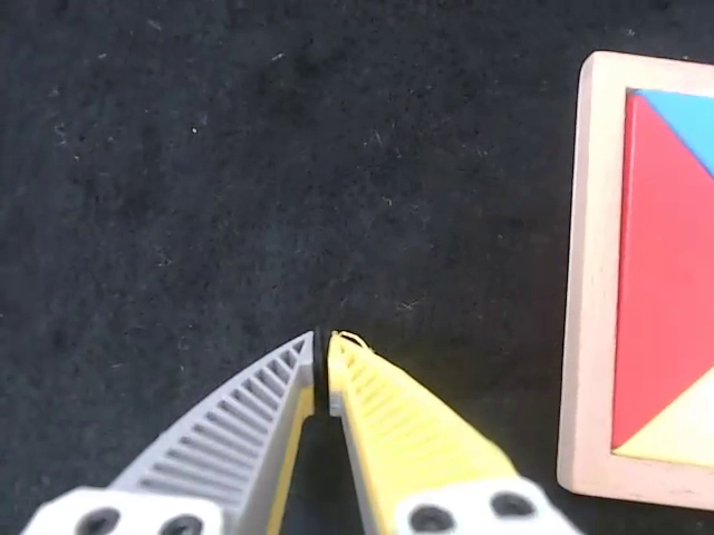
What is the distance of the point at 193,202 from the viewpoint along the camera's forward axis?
0.457ft

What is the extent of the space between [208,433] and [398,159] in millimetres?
89

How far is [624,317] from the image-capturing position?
13.1 cm

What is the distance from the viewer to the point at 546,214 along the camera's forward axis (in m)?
0.14

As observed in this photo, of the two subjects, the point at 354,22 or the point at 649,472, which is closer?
the point at 649,472

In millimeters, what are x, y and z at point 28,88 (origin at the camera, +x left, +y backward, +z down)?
(89, -143, -49)

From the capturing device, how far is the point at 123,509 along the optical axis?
0.07m

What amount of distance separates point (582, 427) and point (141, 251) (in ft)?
0.40

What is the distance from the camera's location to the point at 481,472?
0.262 ft

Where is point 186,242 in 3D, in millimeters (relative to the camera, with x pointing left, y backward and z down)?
(43, -138, -5)

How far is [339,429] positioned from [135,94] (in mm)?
108

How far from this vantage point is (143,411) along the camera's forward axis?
0.432 ft

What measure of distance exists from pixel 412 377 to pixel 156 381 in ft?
0.22

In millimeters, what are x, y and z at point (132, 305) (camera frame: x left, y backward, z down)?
(56, -135, 12)

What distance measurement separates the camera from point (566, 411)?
131 millimetres

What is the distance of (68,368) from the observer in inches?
5.22

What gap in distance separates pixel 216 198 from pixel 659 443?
5.12 inches

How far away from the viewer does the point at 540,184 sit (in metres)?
0.14

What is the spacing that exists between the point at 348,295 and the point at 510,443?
2.26 inches
